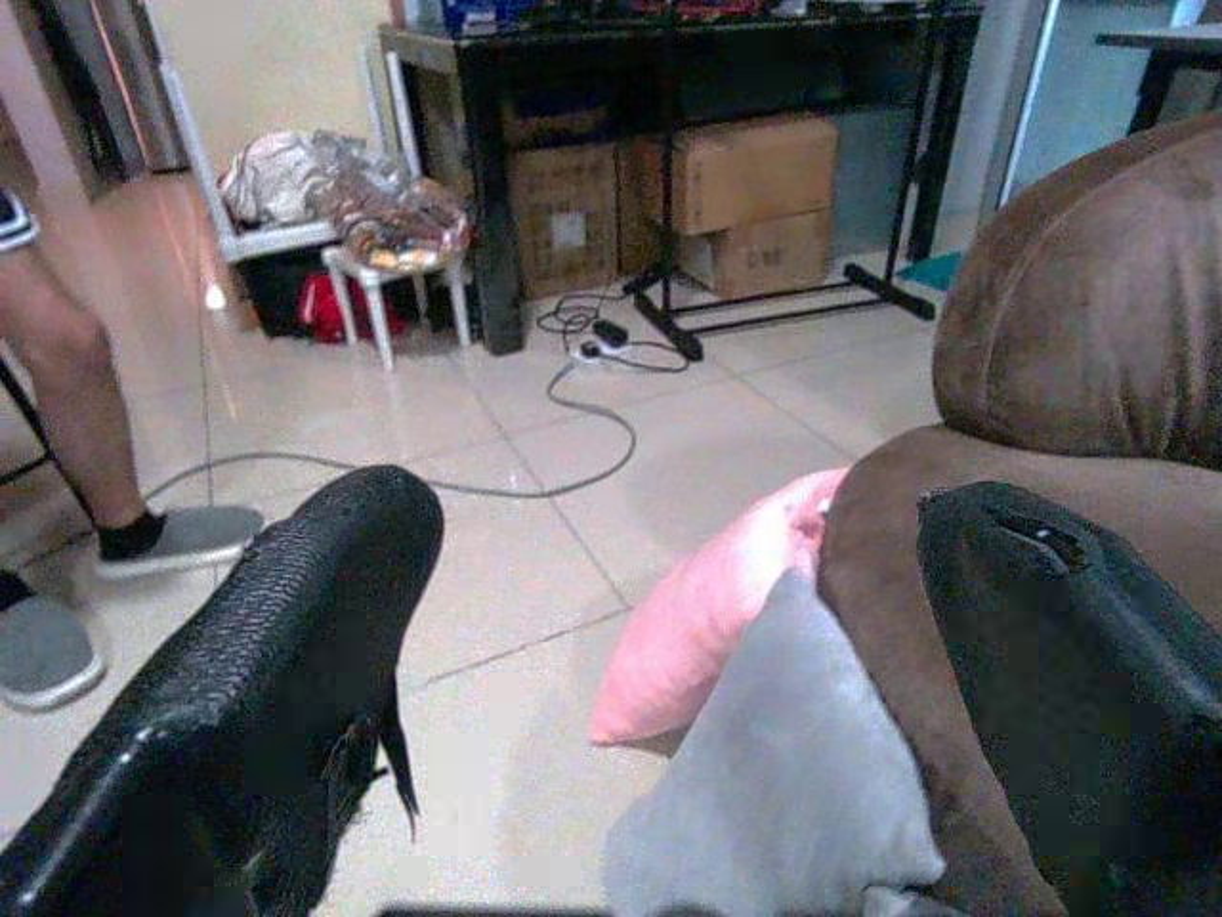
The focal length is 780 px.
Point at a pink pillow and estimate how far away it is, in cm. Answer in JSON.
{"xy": [680, 635], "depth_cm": 87.2}
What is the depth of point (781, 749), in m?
0.551
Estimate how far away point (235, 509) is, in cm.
137.3
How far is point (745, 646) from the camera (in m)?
0.652
